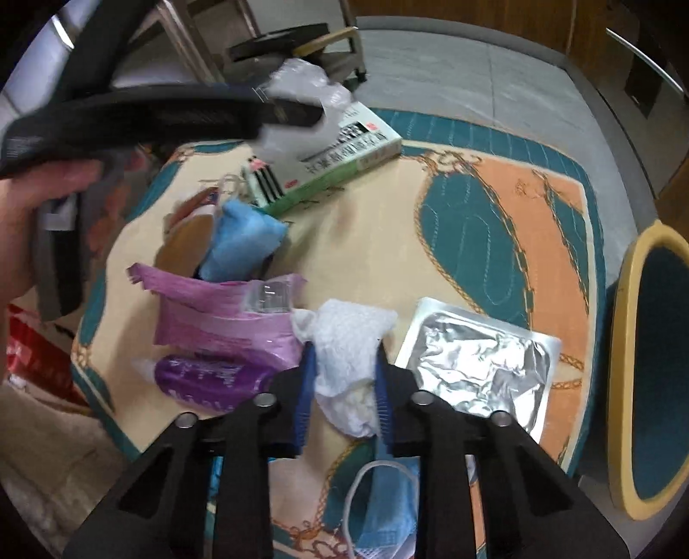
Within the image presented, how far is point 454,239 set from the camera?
0.17 metres

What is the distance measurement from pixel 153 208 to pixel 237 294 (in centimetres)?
22.7

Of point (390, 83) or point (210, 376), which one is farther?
point (390, 83)

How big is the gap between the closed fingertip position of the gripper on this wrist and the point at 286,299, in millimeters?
47

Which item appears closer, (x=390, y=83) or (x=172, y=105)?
(x=172, y=105)

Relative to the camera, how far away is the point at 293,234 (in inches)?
7.62

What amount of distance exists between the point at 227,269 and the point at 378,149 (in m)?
0.14

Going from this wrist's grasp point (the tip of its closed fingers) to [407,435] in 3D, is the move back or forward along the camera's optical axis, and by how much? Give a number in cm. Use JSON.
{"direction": "back", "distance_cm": 6.4}

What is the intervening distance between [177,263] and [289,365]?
102 millimetres

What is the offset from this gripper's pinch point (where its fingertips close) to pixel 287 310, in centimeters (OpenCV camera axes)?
(-3.3, -2.2, 1.4)

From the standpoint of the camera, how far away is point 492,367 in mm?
122

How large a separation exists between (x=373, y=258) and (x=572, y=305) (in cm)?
14.3

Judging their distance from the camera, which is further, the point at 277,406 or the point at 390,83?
the point at 390,83

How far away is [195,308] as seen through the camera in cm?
13.7

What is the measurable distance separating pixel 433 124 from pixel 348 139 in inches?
3.45

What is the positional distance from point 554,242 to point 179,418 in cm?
23.1

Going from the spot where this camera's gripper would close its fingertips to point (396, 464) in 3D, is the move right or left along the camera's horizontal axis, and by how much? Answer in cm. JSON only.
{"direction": "right", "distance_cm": 2.1}

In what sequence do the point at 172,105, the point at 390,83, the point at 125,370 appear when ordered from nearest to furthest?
1. the point at 172,105
2. the point at 125,370
3. the point at 390,83

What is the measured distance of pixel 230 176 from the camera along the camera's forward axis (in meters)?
0.24

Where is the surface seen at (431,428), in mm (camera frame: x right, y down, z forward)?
(24, 40, 64)

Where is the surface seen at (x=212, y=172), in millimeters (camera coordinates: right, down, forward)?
(-146, -123, 245)

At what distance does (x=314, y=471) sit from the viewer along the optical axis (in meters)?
0.13

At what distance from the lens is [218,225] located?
167mm

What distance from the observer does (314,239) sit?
18.8cm

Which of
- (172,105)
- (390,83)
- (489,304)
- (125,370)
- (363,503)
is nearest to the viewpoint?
(172,105)

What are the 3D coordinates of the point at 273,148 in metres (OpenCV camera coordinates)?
(-0.051, -0.097, 0.168)

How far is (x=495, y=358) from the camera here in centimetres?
12.4
